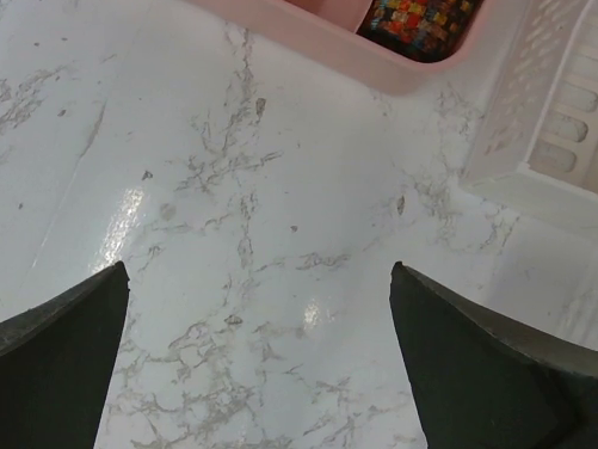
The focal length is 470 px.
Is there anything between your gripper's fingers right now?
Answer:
No, nothing.
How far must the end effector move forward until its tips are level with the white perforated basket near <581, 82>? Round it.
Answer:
21 cm.
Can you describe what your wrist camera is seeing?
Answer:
I'm looking down at a glossy white surface with grey marble-like veining, and my two dark gripper fingers show at the lower left and right. Along the top is part of a pink container with something dark and multicoloured in it, and at the upper right is part of a white basket with slots in it. The middle of the surface is clear of objects.
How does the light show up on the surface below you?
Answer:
As a few bright, glossy reflections.
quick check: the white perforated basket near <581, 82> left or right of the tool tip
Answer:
Right.
